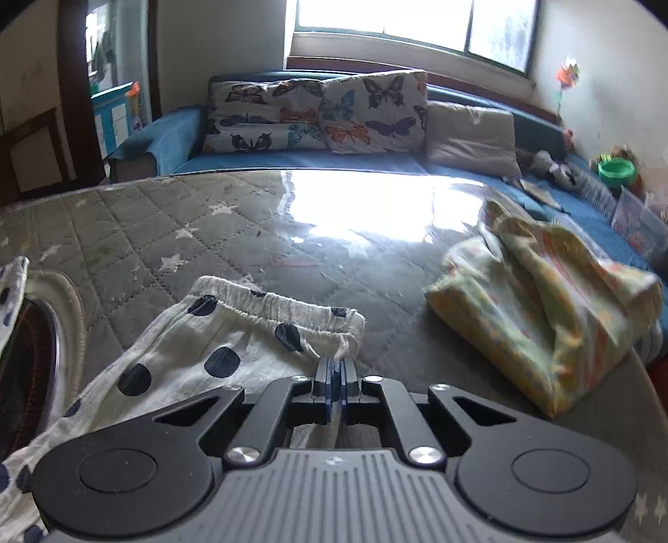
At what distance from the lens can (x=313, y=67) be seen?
1.606 metres

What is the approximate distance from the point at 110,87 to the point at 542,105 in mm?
4615

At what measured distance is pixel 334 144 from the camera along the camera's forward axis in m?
1.403

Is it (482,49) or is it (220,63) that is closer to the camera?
(220,63)

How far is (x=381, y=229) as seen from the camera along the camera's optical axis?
298 mm

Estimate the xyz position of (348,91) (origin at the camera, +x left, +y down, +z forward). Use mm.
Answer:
(-72, -1023, 1371)

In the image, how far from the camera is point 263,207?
313 millimetres

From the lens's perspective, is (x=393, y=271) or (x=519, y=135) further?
(x=519, y=135)

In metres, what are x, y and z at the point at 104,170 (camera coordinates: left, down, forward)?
(1.932, -0.999, 1.933)

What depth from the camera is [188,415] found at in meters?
0.069

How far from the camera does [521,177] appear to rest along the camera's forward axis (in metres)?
1.480

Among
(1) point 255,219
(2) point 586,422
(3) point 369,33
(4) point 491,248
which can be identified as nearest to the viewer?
(2) point 586,422

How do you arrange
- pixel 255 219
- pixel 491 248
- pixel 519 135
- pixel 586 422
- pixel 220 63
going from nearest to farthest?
pixel 586 422 < pixel 491 248 < pixel 255 219 < pixel 220 63 < pixel 519 135

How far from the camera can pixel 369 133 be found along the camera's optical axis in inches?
57.49

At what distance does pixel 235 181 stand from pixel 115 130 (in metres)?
3.204

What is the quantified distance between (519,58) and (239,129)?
8.618 ft

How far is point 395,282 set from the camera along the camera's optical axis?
0.241 meters

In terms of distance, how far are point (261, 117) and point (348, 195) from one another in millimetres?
1324

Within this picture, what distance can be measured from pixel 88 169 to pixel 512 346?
2.748 metres

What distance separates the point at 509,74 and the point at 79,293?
3.100m

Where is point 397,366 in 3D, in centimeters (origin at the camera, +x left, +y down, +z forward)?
(-3.9, 4.8, 18.5)

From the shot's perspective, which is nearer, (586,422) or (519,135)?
(586,422)

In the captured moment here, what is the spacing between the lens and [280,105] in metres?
1.361
